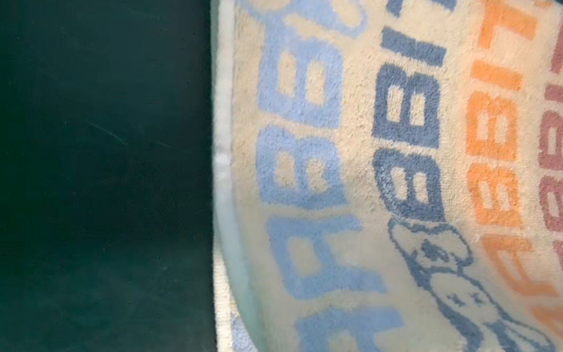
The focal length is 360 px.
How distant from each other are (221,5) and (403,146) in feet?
0.321

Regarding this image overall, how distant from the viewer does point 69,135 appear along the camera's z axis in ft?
0.472

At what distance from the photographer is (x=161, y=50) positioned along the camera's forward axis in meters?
0.154

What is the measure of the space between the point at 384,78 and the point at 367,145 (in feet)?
0.101

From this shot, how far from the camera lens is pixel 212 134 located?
0.519 feet

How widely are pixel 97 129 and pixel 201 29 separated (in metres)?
0.055

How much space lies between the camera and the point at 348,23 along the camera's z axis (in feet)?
0.529

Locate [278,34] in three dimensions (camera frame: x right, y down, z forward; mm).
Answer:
(0, -52, 152)

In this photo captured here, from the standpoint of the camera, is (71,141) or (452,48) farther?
(452,48)

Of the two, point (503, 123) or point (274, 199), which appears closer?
point (274, 199)

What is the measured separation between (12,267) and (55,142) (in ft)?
0.145

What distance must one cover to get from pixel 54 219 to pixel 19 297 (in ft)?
0.093

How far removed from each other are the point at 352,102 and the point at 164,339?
4.95 inches

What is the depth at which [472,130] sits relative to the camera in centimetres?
18.6

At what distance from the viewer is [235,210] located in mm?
135

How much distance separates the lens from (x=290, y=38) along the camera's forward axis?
15.4 centimetres

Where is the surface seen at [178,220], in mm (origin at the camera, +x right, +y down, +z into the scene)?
(-41, 18, 153)

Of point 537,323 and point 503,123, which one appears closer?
point 537,323

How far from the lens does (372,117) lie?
0.547ft

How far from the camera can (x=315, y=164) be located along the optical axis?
0.155m

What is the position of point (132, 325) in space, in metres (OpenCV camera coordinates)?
(-0.059, 0.057, 0.147)
